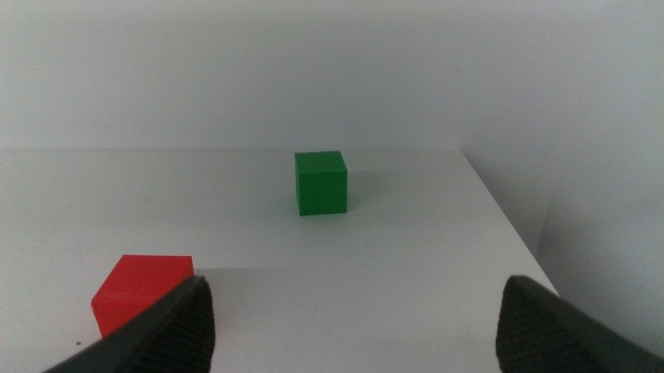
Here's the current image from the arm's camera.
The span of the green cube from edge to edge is 0.051 metres.
